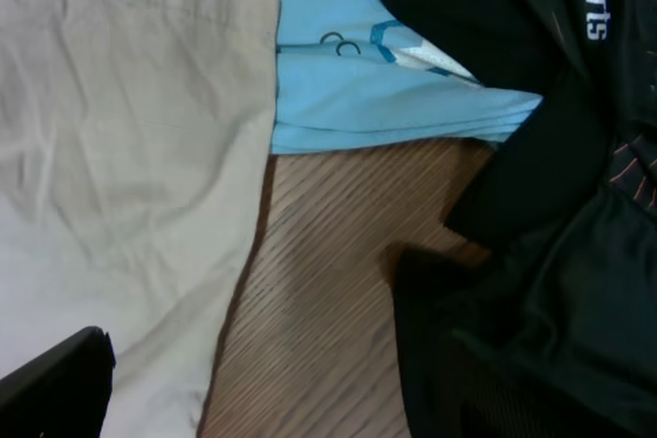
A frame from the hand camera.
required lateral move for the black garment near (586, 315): Right.
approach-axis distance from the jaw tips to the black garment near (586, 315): 12.5 cm.
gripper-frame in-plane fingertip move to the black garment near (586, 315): Right by 17.5 cm, then down by 9.6 cm.
